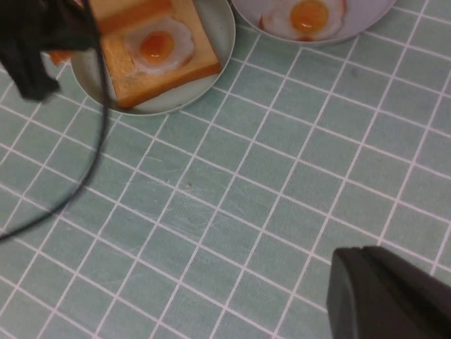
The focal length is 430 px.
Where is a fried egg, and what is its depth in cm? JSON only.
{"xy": [158, 44], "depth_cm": 46.1}
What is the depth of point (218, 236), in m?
0.41
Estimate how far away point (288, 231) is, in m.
0.40
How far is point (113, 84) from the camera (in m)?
0.46
